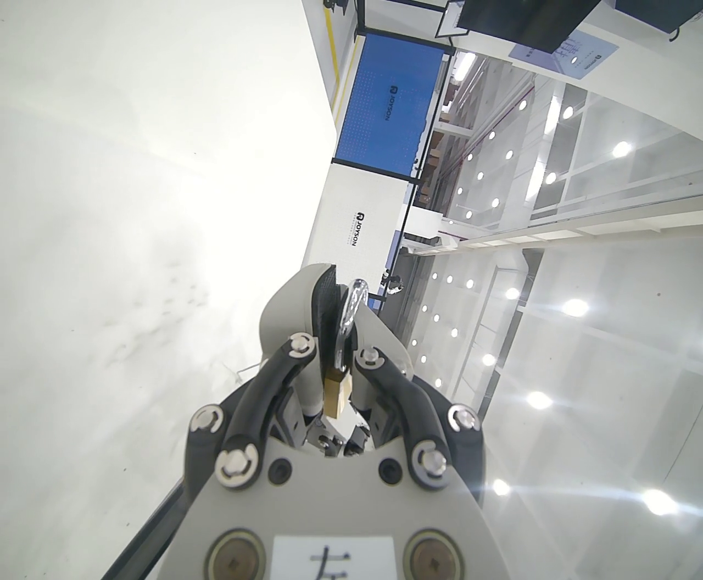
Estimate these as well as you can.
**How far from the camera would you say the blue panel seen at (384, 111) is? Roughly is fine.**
292 cm from the camera.

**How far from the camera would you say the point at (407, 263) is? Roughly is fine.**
795 cm from the camera.

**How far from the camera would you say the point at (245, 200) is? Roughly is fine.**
28 cm from the camera.

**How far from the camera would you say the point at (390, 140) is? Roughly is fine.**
298 cm from the camera.

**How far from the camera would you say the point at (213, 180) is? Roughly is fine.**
22 cm from the camera.

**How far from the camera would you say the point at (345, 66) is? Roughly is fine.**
282 cm from the camera.

